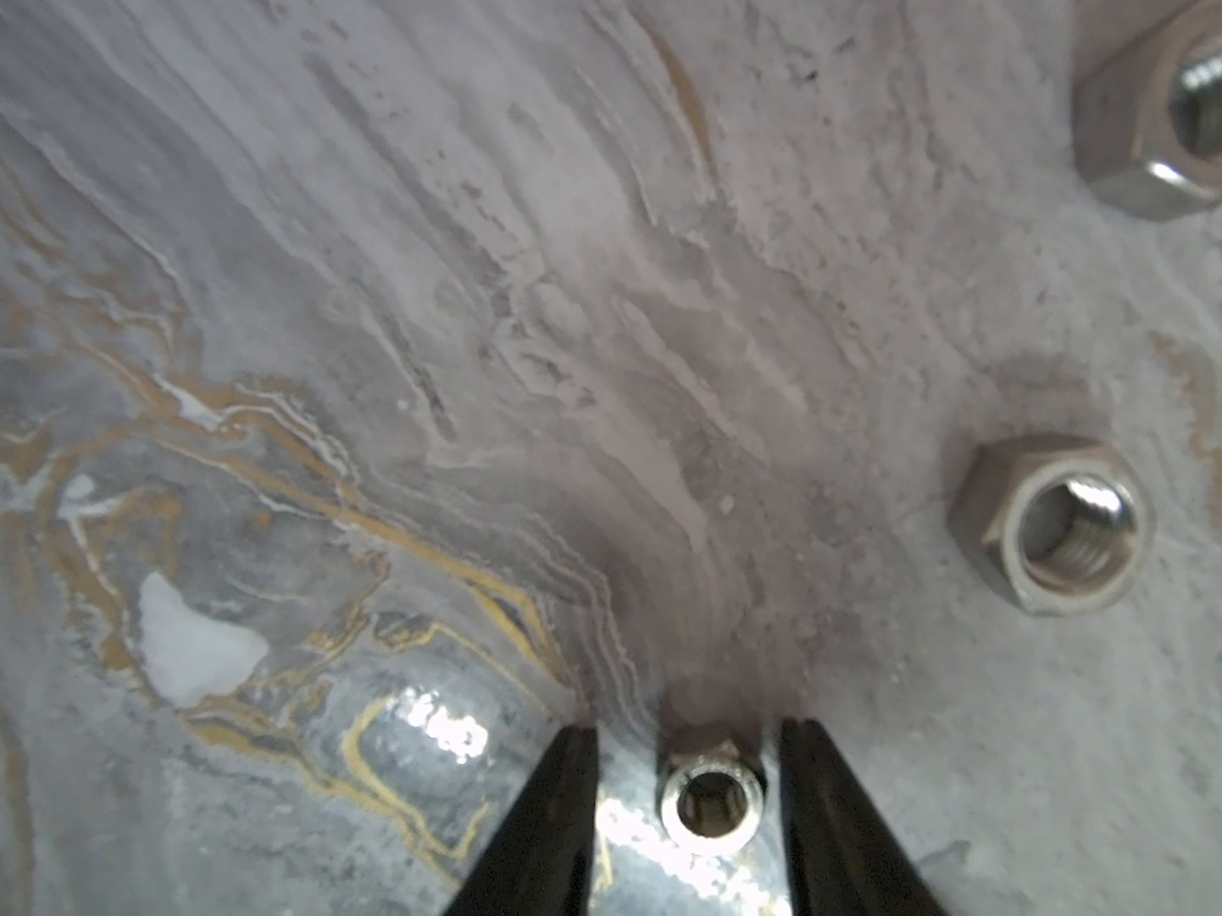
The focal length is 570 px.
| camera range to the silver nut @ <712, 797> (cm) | 9.6 |
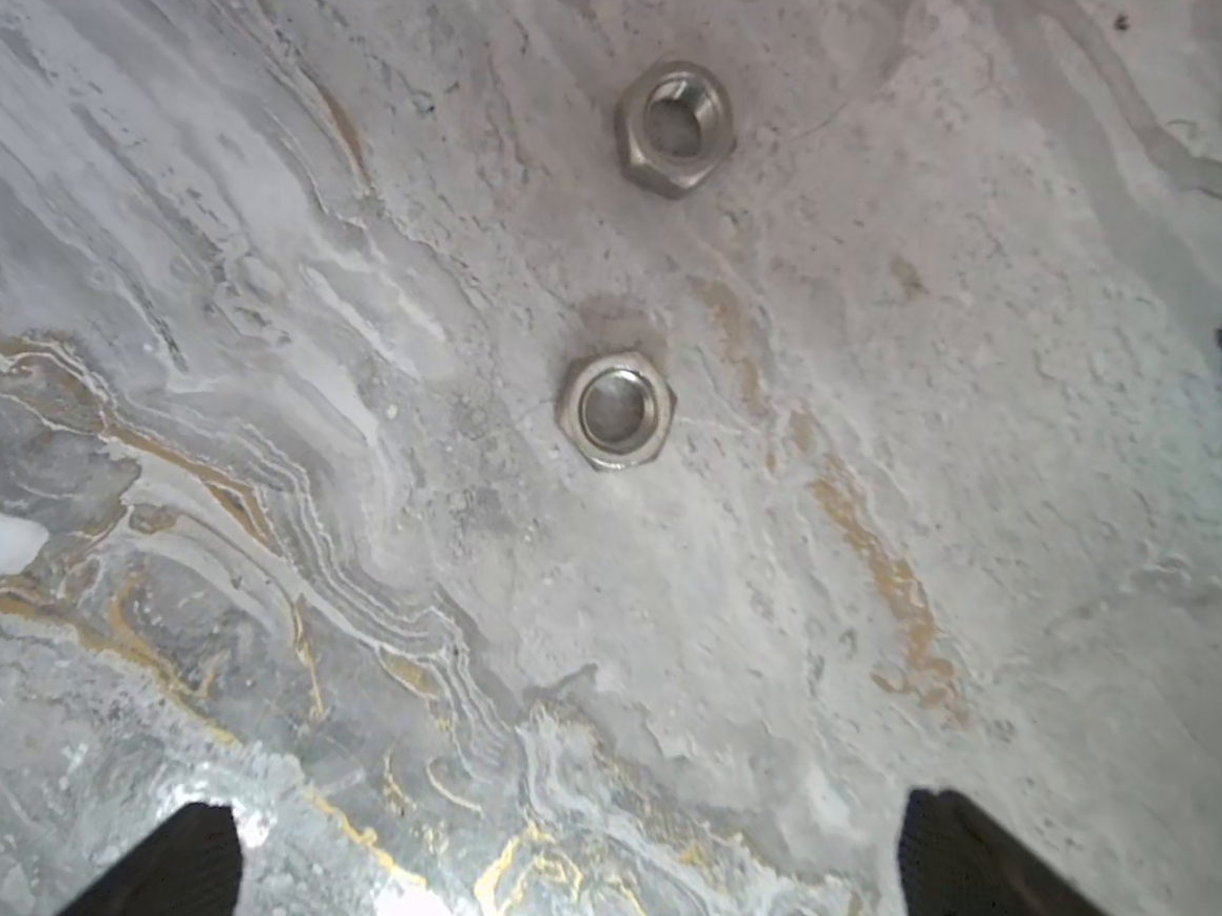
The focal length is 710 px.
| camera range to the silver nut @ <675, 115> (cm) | 15.9 |
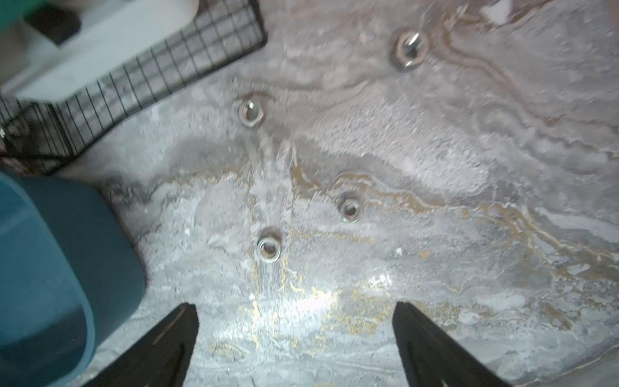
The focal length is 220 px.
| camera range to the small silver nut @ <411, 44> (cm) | 17.9 |
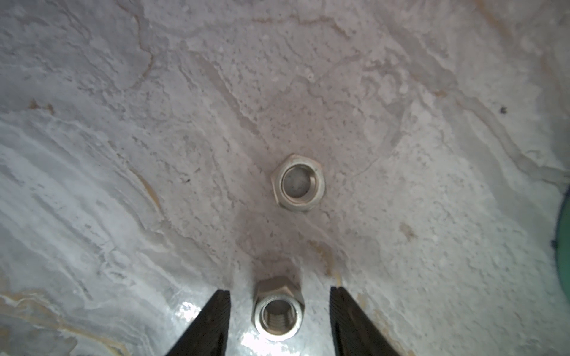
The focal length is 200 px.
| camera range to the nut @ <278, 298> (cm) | 9.3 |
